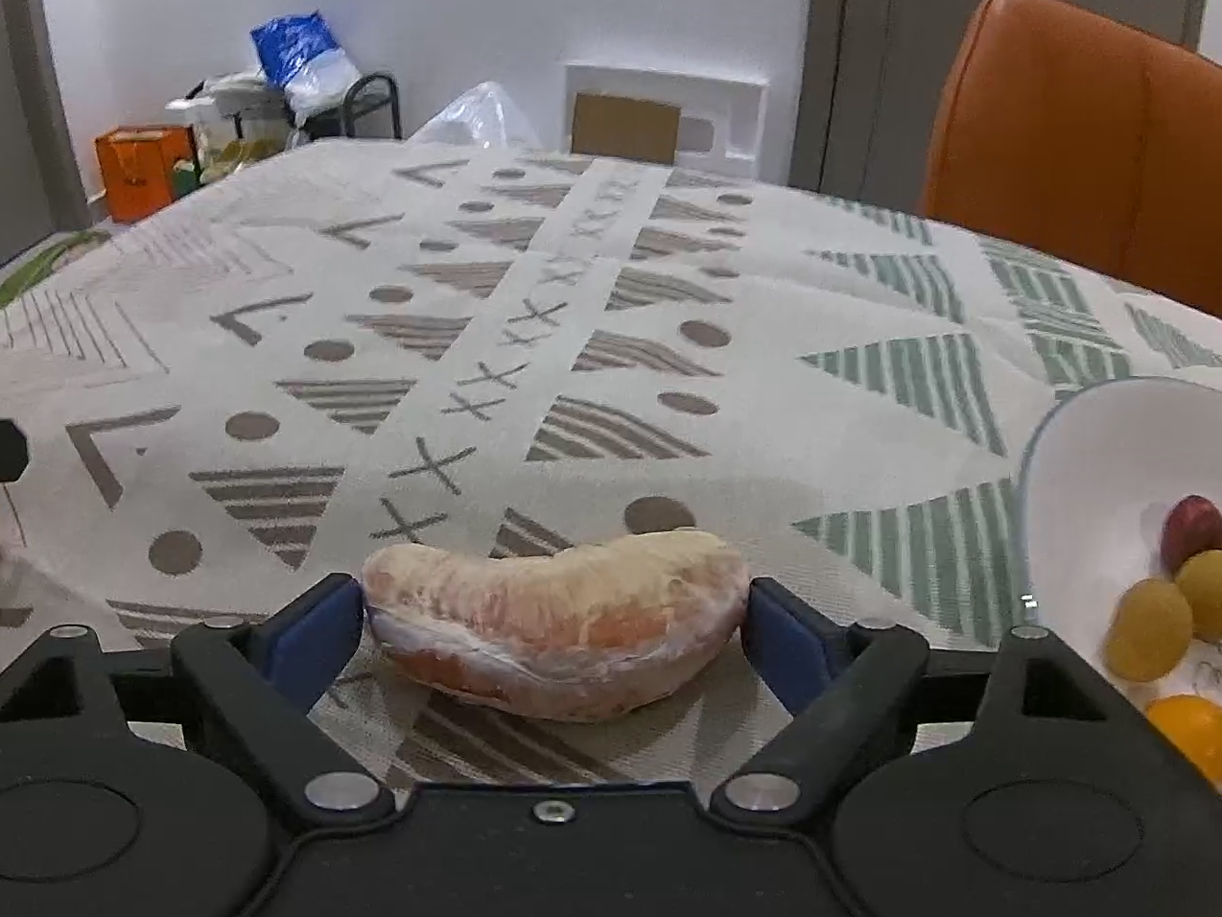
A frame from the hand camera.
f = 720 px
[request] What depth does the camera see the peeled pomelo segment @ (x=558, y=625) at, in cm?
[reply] 11.9 cm
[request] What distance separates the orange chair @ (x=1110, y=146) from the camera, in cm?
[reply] 46.1 cm
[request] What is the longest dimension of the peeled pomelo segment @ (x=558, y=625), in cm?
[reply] 6.9 cm
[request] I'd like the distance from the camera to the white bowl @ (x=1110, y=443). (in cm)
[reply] 16.6 cm
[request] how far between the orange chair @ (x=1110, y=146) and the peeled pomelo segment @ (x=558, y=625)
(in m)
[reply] 0.660 m
